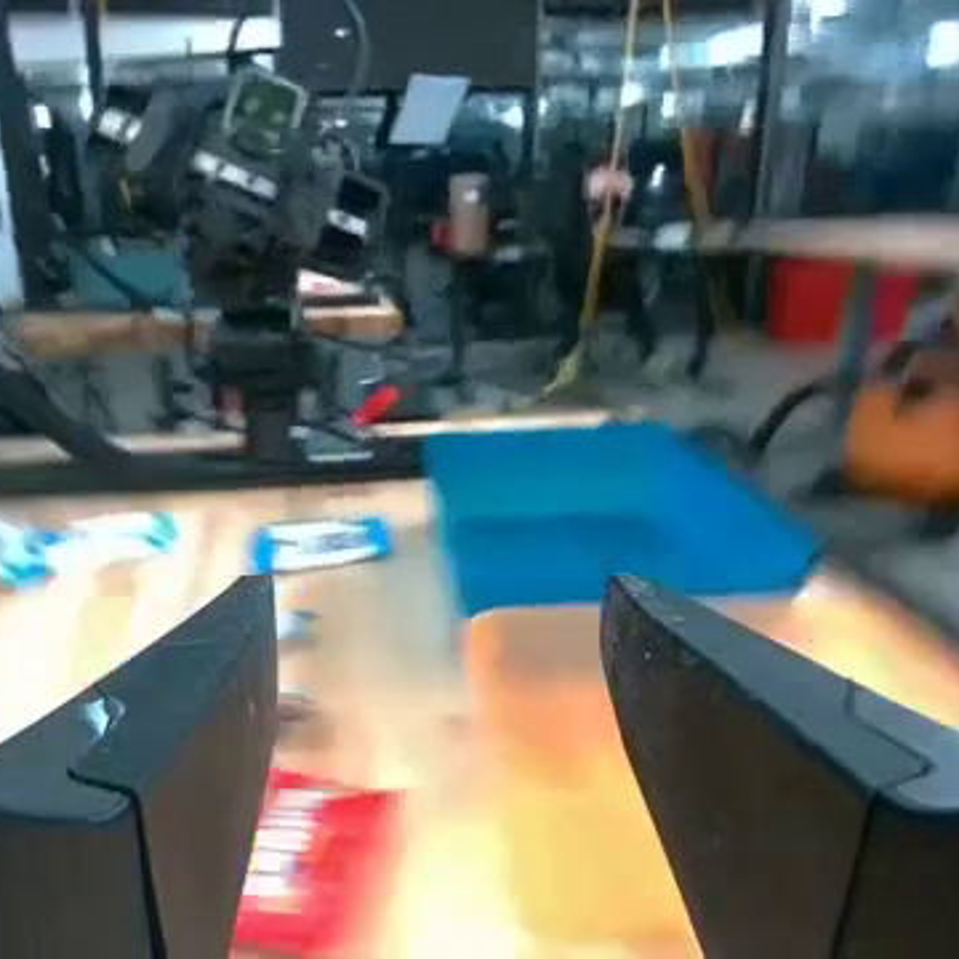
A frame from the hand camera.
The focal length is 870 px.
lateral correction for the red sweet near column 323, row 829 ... left
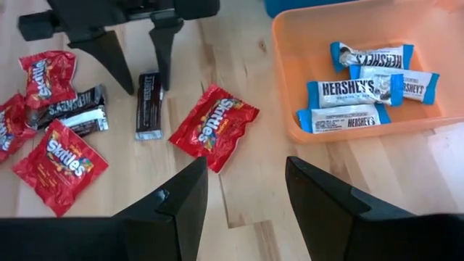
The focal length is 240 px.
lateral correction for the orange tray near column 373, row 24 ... right
